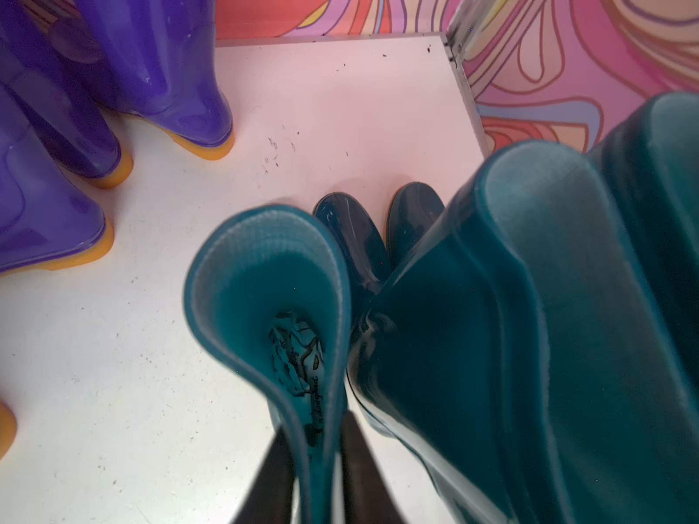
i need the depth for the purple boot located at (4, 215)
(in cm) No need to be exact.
It's about 24 centimeters away.
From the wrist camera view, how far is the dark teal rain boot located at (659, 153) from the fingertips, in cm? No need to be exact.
approx 14 centimeters
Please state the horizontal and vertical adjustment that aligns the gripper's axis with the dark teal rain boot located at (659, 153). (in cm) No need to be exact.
It's 11 centimeters right and 7 centimeters up in the gripper's frame.
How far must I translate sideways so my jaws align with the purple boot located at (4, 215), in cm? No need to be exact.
That's 26 centimeters left.
